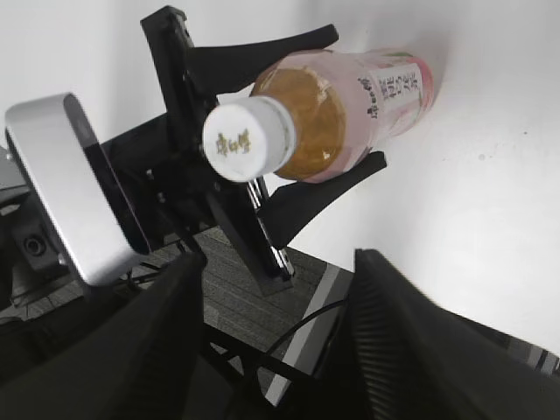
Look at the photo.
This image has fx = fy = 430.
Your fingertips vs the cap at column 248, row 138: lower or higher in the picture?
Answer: Lower
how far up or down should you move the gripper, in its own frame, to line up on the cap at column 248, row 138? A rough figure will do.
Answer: Up 1 inch
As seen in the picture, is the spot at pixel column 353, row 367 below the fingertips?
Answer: Yes
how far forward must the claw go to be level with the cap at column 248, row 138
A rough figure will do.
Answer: 2 inches
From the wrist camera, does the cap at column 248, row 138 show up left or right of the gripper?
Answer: Left
